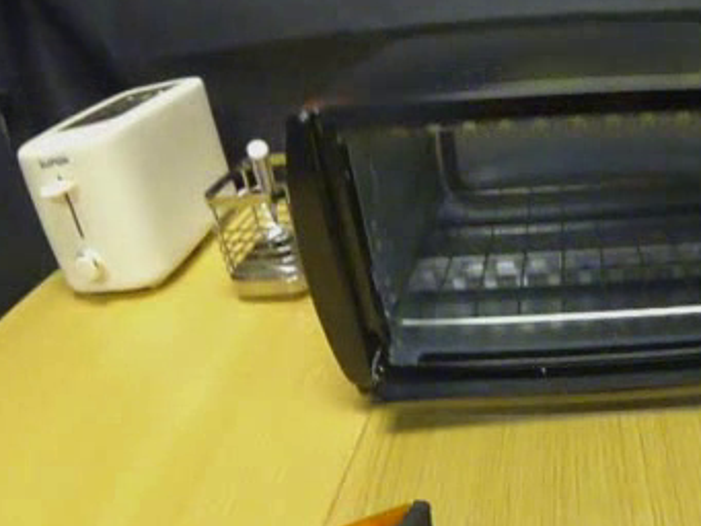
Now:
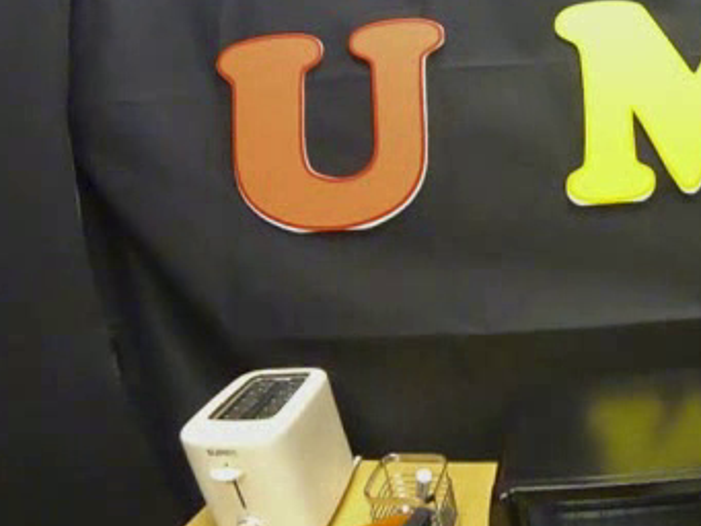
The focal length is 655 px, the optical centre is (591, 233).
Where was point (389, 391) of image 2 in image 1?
[277, 103]
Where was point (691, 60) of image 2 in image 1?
out of view
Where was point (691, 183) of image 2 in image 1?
out of view
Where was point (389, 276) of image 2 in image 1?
out of view
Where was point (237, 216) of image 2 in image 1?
out of view
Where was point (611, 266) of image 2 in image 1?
out of view
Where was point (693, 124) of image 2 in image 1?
out of view
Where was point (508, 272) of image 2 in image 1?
out of view
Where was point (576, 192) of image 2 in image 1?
out of view
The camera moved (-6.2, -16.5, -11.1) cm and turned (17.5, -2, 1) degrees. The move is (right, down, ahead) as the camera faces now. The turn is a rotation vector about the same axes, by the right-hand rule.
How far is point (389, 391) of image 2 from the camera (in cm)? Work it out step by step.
In image 1: (277, 103)
Lens distortion: too large to triangulate
Estimated depth ~ 81.1 cm
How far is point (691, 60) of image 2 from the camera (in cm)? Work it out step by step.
In image 1: out of view, so can't triangulate
Estimated depth ~ 81.9 cm
